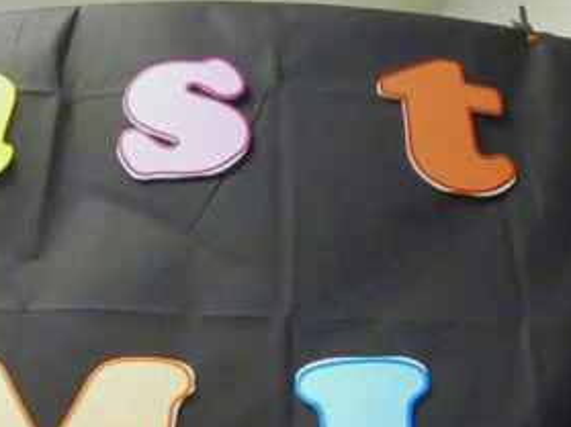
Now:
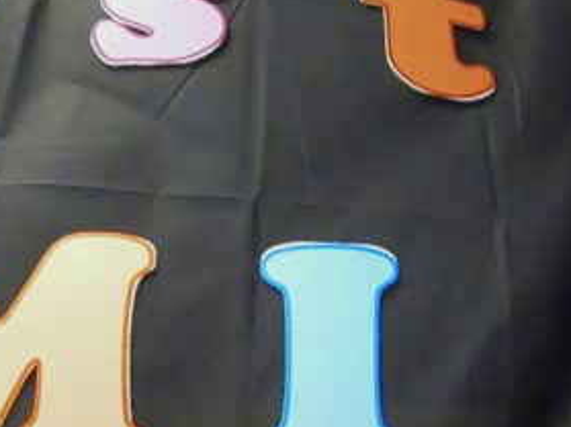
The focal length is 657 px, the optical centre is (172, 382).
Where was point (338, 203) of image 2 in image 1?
[368, 314]
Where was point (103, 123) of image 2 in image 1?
[135, 242]
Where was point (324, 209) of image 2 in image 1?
[354, 322]
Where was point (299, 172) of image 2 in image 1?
[329, 284]
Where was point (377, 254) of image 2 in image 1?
[407, 365]
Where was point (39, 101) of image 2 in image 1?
[71, 219]
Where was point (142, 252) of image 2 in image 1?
[180, 375]
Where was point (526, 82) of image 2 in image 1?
[545, 167]
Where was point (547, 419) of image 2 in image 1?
out of view
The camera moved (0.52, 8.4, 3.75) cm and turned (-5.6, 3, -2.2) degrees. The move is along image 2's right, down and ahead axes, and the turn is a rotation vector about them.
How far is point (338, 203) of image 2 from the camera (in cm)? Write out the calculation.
Match in image 1: (368, 314)
Lens distortion: too large to triangulate
Estimated depth ≈ 77.4 cm
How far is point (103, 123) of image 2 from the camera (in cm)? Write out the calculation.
Match in image 1: (135, 242)
Lens distortion: too large to triangulate
Estimated depth ≈ 79.0 cm
